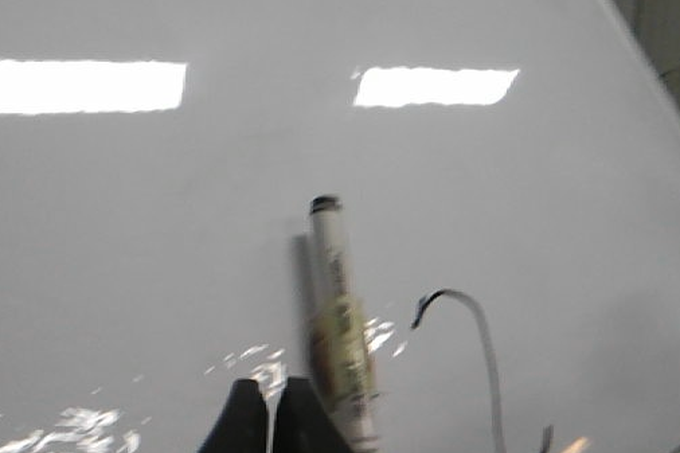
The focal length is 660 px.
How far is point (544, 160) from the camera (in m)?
0.456
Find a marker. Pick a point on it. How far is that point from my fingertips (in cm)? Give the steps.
Where the fingertips would meet: pixel (268, 426), depth ≈ 11.6 cm
Marker: pixel (343, 371), depth ≈ 27.1 cm
Forward = object depth − fingertip depth = 27.1 − 11.6 = 15.5 cm
Right of the fingertips ≈ 3.0 cm
Down from the fingertips ≈ 2.1 cm
Total distance = √(forward² + right² + down²) = √(15.5² + 3.0² + 2.1²) = 15.9 cm
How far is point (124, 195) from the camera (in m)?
0.273
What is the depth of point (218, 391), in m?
0.261
